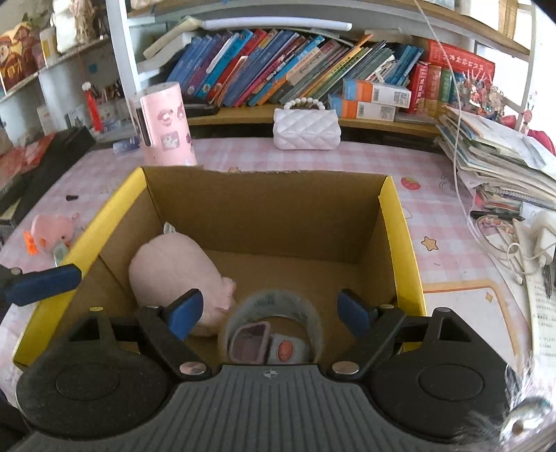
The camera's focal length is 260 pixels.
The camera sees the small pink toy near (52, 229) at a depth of 29 centimeters.
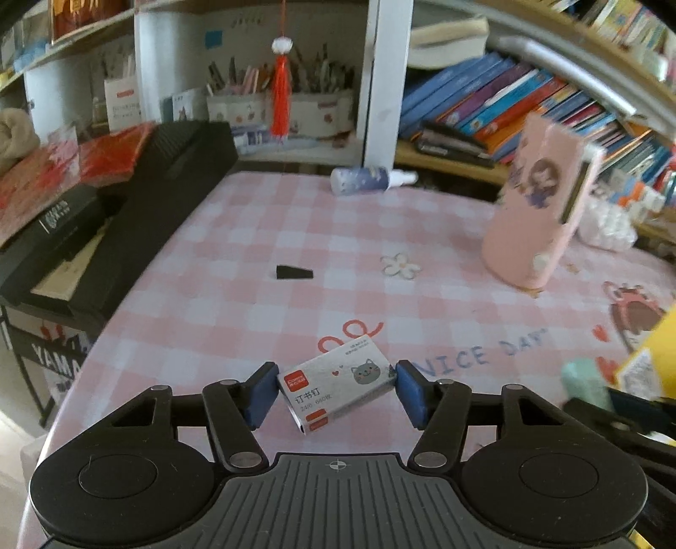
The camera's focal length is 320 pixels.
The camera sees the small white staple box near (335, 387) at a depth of 13 centimeters.
